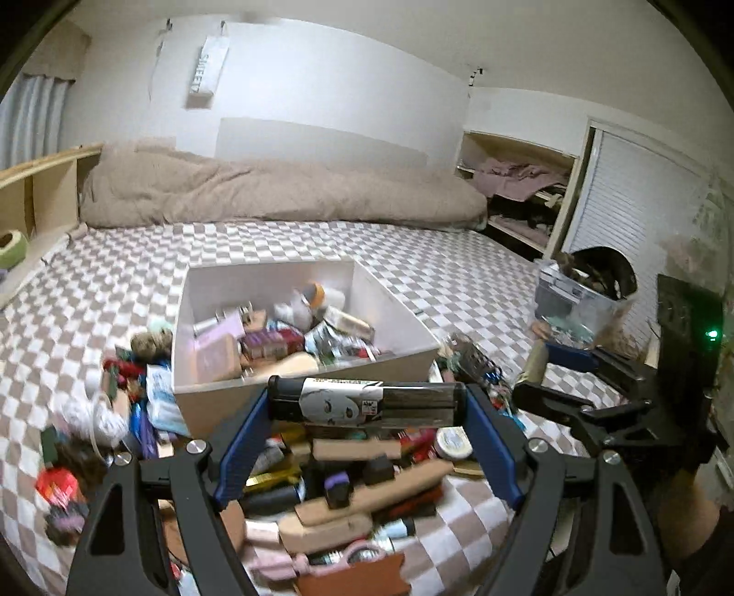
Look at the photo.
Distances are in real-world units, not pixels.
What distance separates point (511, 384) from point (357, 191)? Best guess: 94.3 cm.
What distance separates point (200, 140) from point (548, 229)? Best guess: 179.8 cm.
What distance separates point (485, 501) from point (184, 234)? Best guess: 100.0 cm.
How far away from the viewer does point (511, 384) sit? Its depth is about 46.9 cm.
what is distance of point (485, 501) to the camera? Roughly 26.5 cm from the viewpoint.
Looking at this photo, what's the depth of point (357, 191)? The camera is 108.9 cm from point (357, 191).
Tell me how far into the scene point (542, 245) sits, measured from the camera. Its depth is about 121.0 cm.
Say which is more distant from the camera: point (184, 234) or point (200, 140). I think point (200, 140).
